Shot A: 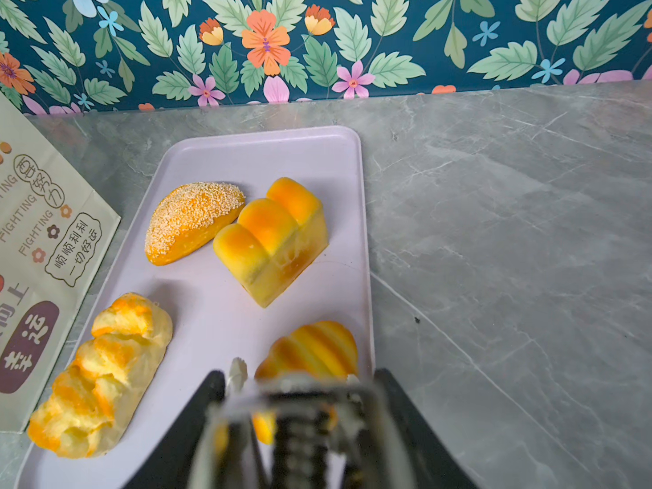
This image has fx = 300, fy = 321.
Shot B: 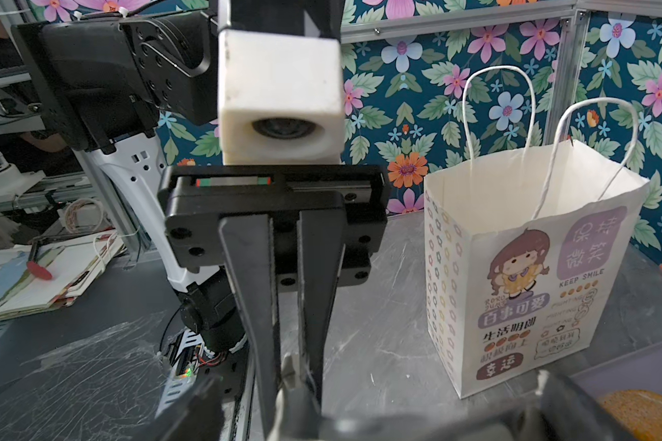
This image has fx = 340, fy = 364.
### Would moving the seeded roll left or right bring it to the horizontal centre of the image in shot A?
right

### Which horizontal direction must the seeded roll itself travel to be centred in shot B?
left

